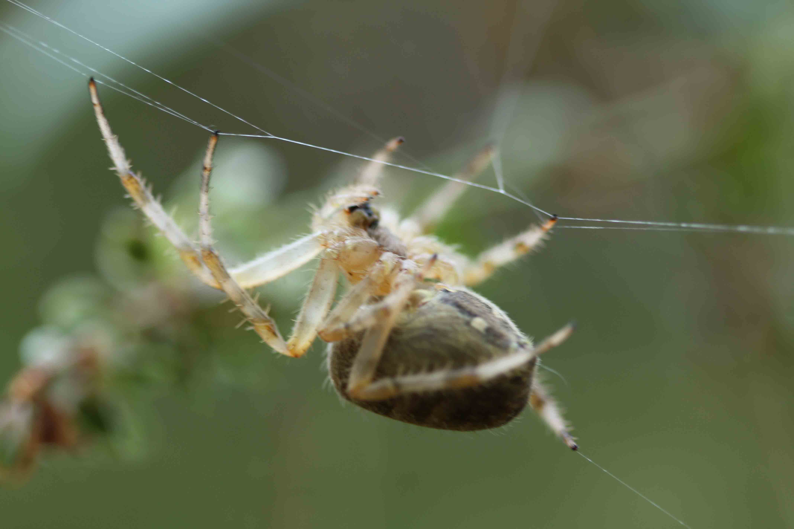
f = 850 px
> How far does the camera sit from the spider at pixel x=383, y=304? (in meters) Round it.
I'd estimate 0.04 m.
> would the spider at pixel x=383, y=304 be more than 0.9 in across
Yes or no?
No.
